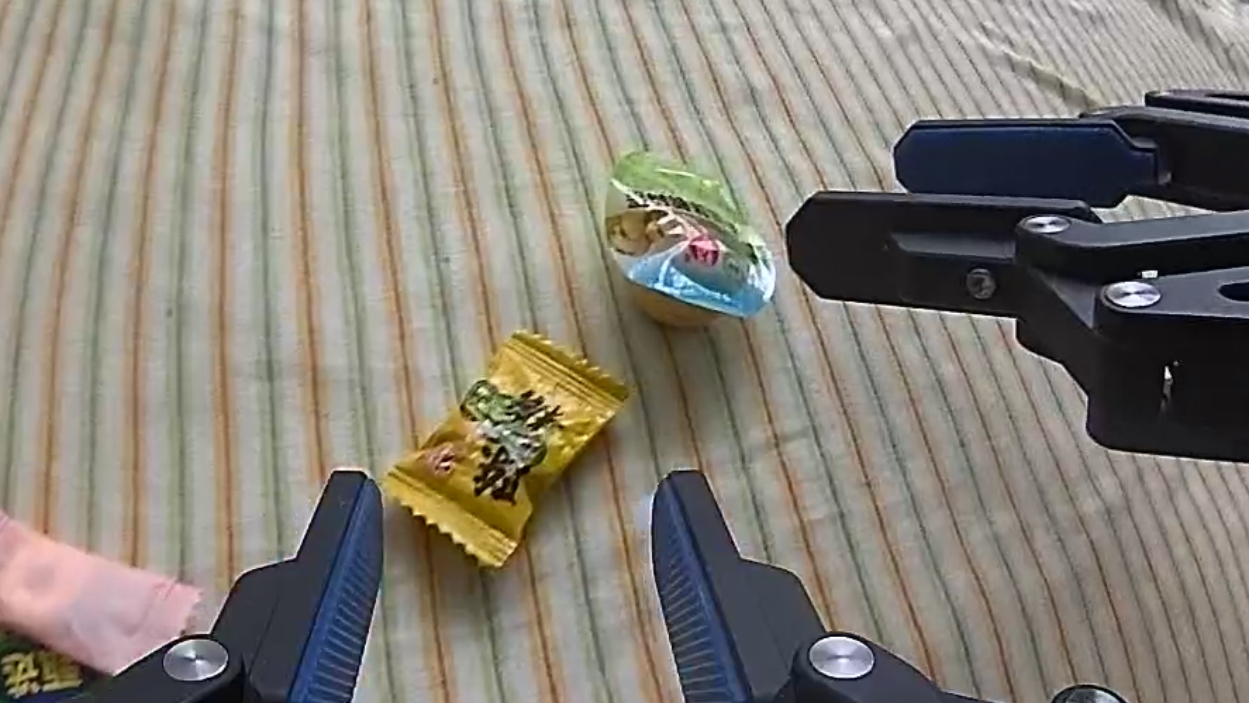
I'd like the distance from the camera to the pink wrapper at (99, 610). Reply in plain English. Maybe 12.8 cm.
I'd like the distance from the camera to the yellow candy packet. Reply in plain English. Maybe 15.0 cm.
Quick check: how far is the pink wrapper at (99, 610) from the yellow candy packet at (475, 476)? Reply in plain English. roughly 7.1 cm
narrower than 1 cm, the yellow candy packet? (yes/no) no
